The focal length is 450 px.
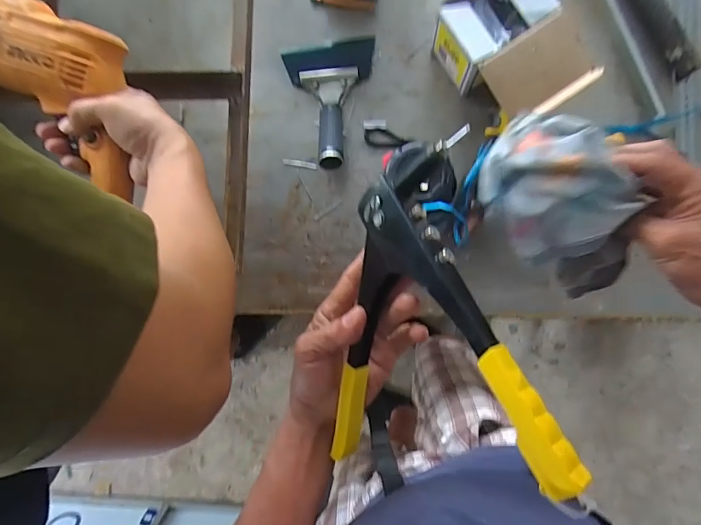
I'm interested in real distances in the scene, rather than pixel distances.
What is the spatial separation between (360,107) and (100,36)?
0.956 ft

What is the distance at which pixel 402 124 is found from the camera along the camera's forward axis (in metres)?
0.57

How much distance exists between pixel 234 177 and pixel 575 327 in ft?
3.62

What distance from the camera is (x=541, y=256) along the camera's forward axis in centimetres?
36.4

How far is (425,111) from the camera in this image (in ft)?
1.88

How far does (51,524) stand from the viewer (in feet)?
3.95

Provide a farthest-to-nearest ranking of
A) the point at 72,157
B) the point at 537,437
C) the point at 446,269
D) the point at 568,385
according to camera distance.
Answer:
1. the point at 568,385
2. the point at 72,157
3. the point at 446,269
4. the point at 537,437

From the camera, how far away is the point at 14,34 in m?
0.43

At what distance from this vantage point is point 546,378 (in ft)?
4.20

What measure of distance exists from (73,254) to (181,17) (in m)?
0.57

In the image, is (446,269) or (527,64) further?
(527,64)

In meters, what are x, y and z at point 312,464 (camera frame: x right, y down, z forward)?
(-0.032, 0.171, 0.380)

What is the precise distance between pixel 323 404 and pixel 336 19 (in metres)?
0.50

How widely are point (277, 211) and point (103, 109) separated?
22.3 cm

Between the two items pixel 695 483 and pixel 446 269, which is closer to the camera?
pixel 446 269

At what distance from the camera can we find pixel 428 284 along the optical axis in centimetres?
30.9

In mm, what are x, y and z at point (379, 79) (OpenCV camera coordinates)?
(37, -237, 580)

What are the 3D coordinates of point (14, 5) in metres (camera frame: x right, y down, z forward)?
(-0.322, -0.247, 0.431)

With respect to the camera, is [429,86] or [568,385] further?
[568,385]

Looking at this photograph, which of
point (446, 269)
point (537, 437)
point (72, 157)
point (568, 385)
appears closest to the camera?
point (537, 437)

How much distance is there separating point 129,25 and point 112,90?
0.23 m

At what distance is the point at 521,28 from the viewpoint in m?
0.50

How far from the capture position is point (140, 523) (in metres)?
1.25
